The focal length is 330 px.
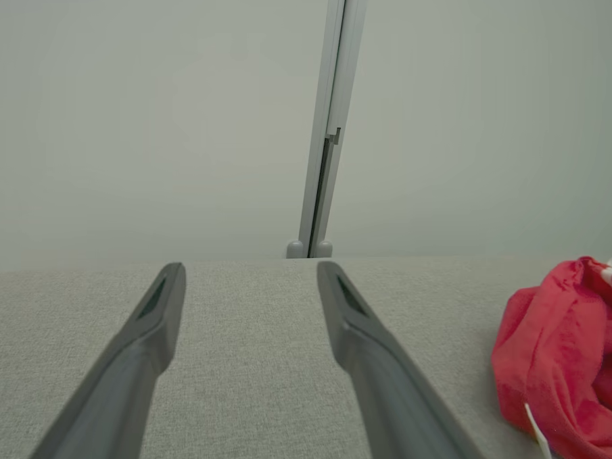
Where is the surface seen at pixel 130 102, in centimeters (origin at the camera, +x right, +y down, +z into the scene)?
(-32.8, -24.1, 59.2)

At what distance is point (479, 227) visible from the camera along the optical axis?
93.3 centimetres

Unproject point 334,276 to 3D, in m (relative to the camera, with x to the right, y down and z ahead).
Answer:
(0.008, 0.014, 0.100)

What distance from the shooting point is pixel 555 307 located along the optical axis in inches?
10.46

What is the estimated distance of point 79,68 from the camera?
1.791ft

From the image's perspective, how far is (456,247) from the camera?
93.9 cm

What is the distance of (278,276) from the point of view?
16.35 inches

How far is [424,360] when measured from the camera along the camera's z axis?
11.72 inches

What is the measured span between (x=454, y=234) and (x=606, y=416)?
728 millimetres

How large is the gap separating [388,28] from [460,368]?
63.0cm

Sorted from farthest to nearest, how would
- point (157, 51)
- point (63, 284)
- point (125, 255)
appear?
point (125, 255) → point (157, 51) → point (63, 284)

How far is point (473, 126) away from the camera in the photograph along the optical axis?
80.5 centimetres

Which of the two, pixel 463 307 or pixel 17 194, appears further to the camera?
pixel 17 194

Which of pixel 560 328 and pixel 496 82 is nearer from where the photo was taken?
pixel 560 328

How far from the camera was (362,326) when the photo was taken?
0.260ft

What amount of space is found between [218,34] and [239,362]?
0.578m

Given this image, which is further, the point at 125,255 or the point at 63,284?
the point at 125,255

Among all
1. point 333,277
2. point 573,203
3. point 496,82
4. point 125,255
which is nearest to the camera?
point 333,277

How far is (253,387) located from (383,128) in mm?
641

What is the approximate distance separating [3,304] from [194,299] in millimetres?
204

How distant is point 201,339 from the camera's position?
0.284 m

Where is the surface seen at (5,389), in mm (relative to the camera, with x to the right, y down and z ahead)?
(-226, 121, 209)

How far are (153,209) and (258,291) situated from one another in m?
0.431
